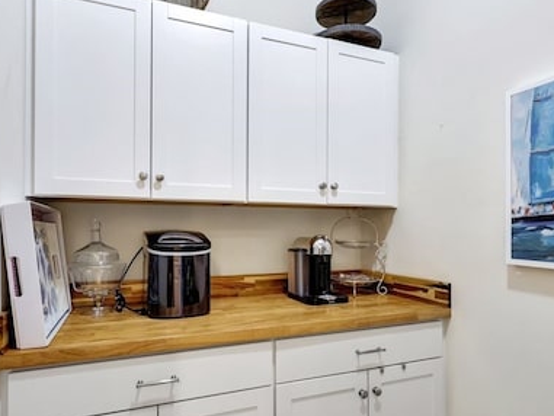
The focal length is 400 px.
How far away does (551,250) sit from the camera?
1263mm

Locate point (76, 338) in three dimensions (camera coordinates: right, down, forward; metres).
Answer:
(-0.59, 0.38, 1.17)

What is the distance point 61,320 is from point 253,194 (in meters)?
0.82

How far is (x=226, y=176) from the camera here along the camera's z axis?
1595 mm

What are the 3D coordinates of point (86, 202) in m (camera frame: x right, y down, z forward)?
(-0.80, -0.02, 1.68)

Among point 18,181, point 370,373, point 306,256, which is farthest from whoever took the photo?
point 306,256

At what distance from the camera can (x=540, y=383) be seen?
1317mm

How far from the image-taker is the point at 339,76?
1815 mm

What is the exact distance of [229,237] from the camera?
1936 millimetres

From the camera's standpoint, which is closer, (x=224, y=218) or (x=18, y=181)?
(x=18, y=181)

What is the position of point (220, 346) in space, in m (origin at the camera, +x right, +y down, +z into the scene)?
(-0.18, 0.45, 1.27)

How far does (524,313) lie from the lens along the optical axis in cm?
138

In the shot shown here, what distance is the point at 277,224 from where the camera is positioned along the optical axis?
6.72 feet

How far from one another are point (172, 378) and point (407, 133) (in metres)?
1.47

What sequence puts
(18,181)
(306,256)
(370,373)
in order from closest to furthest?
1. (18,181)
2. (370,373)
3. (306,256)

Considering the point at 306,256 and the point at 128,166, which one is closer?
the point at 128,166

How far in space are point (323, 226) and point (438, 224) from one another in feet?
2.06

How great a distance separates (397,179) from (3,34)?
5.26 ft

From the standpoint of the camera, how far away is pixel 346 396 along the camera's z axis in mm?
1456

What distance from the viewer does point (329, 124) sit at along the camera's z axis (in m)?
1.79

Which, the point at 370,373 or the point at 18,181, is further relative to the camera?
the point at 370,373

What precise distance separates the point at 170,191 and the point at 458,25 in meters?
1.35

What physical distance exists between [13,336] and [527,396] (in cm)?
164
